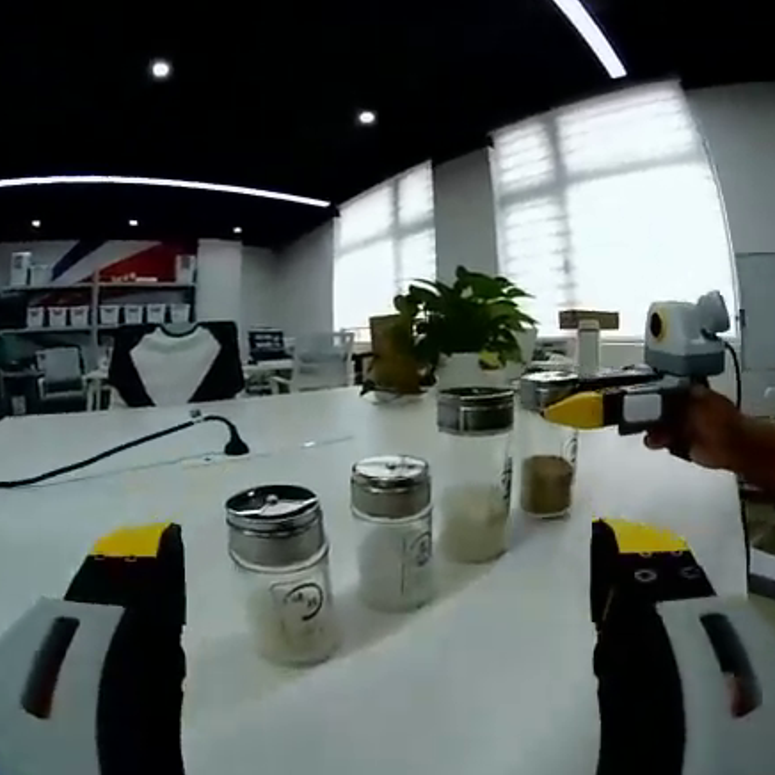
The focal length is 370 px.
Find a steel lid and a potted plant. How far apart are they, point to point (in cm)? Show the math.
Steel lid: pixel (388, 482), depth: about 18.5 cm
Potted plant: pixel (463, 322), depth: about 96.2 cm
Difference across the image: about 25.4 cm
Depth difference = 96.2 - 18.5 = 77.7 cm
Straight-line distance = sqrt(difference across the image^2 + depth difference^2) = sqrt(25.4^2 + 77.7^2) = 81.7 cm
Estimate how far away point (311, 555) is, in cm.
14.1
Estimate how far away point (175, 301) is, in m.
4.38
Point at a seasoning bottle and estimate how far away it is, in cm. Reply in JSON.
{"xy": [278, 543], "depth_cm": 13.3}
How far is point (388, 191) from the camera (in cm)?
365.8
